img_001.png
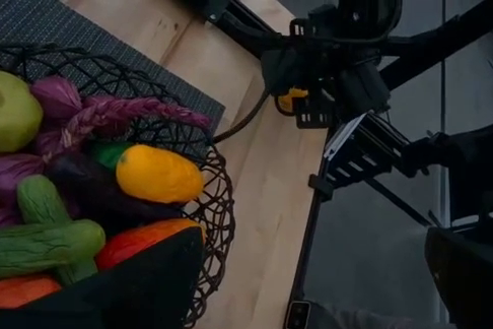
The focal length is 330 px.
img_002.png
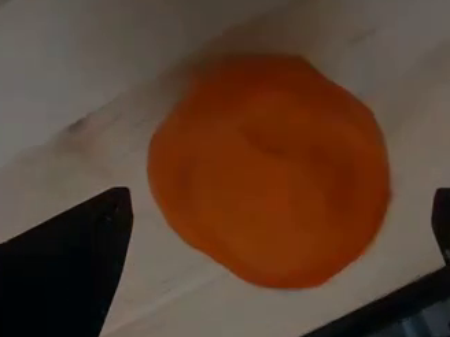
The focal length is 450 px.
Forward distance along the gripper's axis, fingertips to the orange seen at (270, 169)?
Roughly 0.5cm.
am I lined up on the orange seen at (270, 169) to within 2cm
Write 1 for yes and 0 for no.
1
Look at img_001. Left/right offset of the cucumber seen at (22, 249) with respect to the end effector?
Left: 20.5cm.
